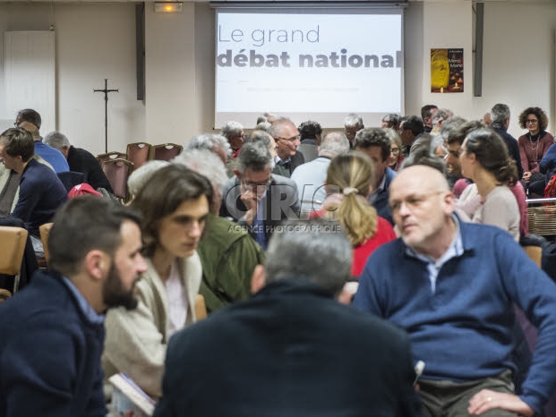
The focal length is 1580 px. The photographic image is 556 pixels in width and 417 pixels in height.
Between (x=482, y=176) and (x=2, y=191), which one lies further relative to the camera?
(x=2, y=191)

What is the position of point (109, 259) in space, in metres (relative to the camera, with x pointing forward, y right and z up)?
(3.82, -0.41, -0.12)

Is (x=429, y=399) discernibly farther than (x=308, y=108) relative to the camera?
No

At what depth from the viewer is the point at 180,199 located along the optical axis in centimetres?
476

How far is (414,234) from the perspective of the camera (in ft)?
15.6

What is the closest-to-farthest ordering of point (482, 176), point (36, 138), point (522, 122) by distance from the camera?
point (482, 176), point (36, 138), point (522, 122)

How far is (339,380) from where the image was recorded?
2836mm

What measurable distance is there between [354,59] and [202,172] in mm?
17105

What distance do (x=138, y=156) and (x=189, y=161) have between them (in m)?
12.9

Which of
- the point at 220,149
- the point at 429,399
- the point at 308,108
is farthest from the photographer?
the point at 308,108

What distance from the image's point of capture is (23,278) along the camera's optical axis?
29.8 ft

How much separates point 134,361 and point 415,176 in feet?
3.58

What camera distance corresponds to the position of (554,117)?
24391 millimetres

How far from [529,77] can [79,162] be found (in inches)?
484

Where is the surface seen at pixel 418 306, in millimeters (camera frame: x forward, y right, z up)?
(4730, 422, -294)

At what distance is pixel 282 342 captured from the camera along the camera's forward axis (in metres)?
2.86

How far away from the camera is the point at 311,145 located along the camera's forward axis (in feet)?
44.9

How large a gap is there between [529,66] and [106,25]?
21.6 ft

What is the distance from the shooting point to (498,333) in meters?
4.67

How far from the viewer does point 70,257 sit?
3.79 metres

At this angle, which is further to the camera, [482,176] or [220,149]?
[220,149]

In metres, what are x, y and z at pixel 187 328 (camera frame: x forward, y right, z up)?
(3.07, -0.18, -0.23)

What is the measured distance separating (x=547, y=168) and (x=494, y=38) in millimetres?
8737
